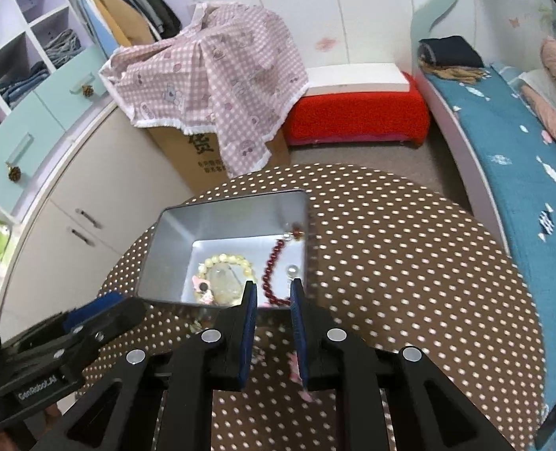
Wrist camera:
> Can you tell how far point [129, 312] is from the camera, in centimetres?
Approximately 12.4 centimetres.
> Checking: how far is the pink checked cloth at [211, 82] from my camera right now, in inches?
Close to 24.5 inches.
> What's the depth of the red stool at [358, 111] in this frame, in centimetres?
Somewhere near 107.4 centimetres.
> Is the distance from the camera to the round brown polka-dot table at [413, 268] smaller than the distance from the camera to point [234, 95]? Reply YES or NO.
YES
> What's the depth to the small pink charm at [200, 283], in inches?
9.3 inches from the camera.
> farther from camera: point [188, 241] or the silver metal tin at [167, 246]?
Point [188, 241] is the more distant one.
